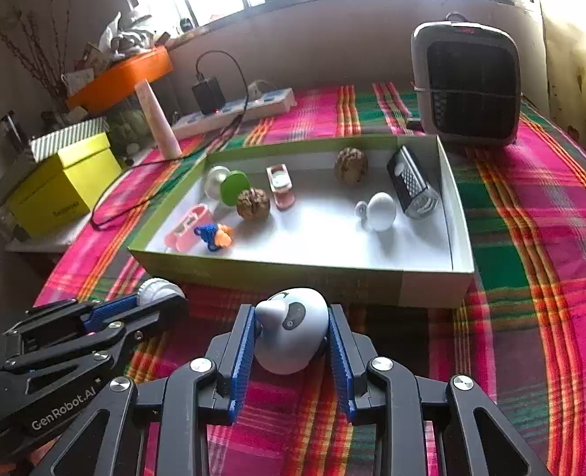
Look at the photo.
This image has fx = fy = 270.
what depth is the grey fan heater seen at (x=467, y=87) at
194 millimetres
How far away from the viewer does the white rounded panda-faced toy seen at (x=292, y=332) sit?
108 millimetres
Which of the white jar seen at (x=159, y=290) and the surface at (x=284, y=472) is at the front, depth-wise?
the surface at (x=284, y=472)
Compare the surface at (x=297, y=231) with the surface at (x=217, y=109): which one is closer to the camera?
the surface at (x=297, y=231)
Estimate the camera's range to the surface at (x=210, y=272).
175 millimetres
